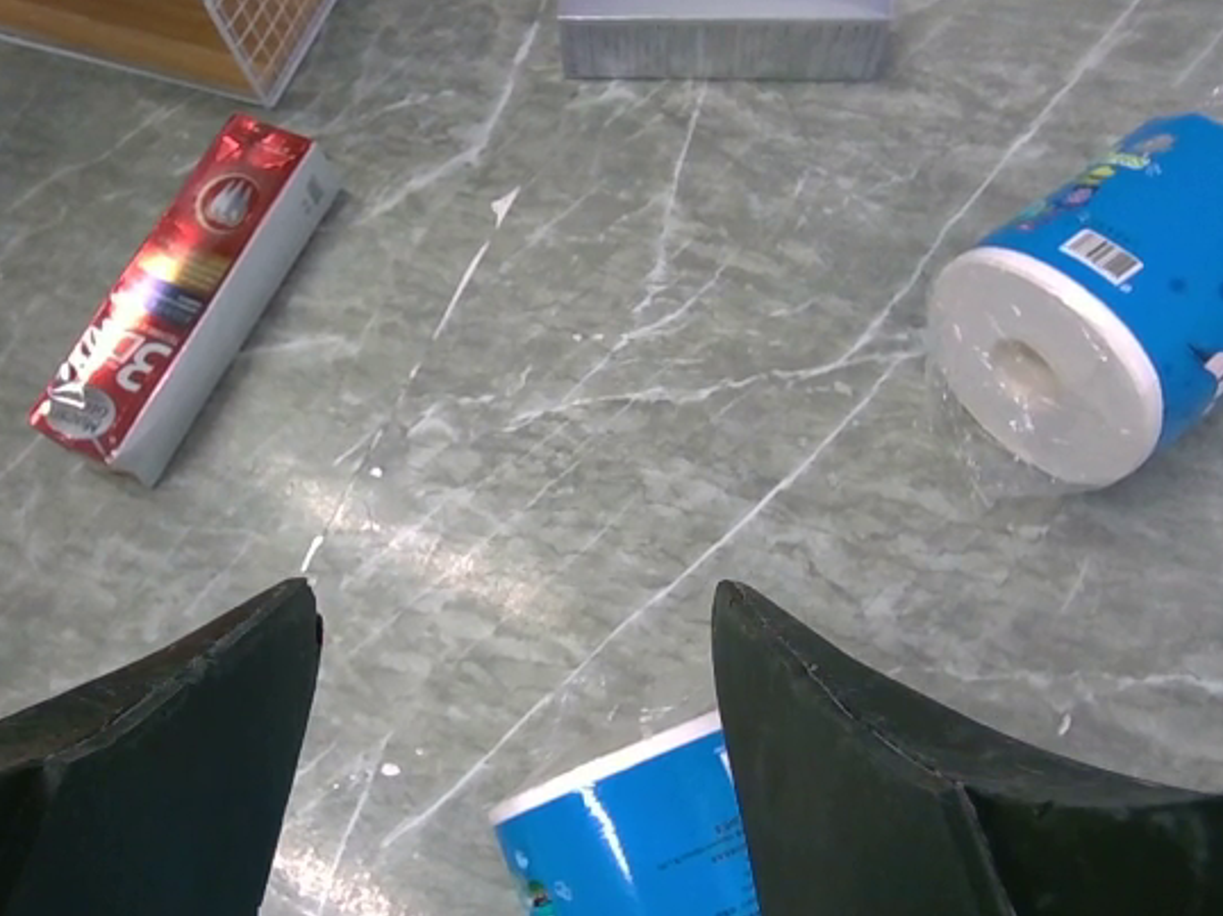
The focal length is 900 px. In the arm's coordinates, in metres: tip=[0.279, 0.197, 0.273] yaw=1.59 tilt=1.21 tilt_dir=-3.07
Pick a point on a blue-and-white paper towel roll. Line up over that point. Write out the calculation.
Blue-and-white paper towel roll: at (1094, 328)
Where the gripper would land: (613, 728)
Offset right in the picture ≈ 0.181 m
Offset up in the picture ≈ 0.129 m
Picture right, in the arm's axes = (cos(yaw), sin(yaw)) = (cos(1.59), sin(1.59)) = (-0.019, 1.000)
Picture up, in the arm's axes = (-sin(yaw), cos(yaw)) = (-1.000, -0.019)
Move = offset right × picture right + offset up × picture up = 0.181 × (-0.019, 1.000) + 0.129 × (-1.000, -0.019) = (-0.132, 0.179) m
Goal = tip + move = (0.279, 0.197) + (-0.132, 0.179) = (0.147, 0.376) m
Length of the move = √((-0.132)² + 0.179²) = 0.222 m
Lined up to begin with (within 0.02 m)? 0.222 ≥ 0.02, so no
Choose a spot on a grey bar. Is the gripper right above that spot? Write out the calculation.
Grey bar: at (760, 21)
Where the gripper would land: (613, 728)
Offset right in the picture ≈ 0.085 m
Offset up in the picture ≈ 0.344 m
Picture right, in the arm's axes = (cos(yaw), sin(yaw)) = (cos(1.59), sin(1.59)) = (-0.019, 1.000)
Picture up, in the arm's axes = (-sin(yaw), cos(yaw)) = (-1.000, -0.019)
Move = offset right × picture right + offset up × picture up = 0.085 × (-0.019, 1.000) + 0.344 × (-1.000, -0.019) = (-0.346, 0.078) m
Goal = tip + move = (0.279, 0.197) + (-0.346, 0.078) = (-0.067, 0.275) m
Length of the move = √((-0.346)² + 0.078²) = 0.355 m
Lined up (within 0.02 m)? 0.355 ≥ 0.02, so no
